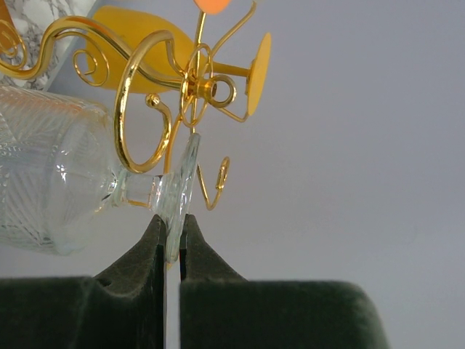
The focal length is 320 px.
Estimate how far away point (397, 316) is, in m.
0.335
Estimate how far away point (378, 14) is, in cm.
47.2
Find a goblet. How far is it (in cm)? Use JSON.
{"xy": [1, 170], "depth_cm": 11.8}
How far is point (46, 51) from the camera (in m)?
0.253
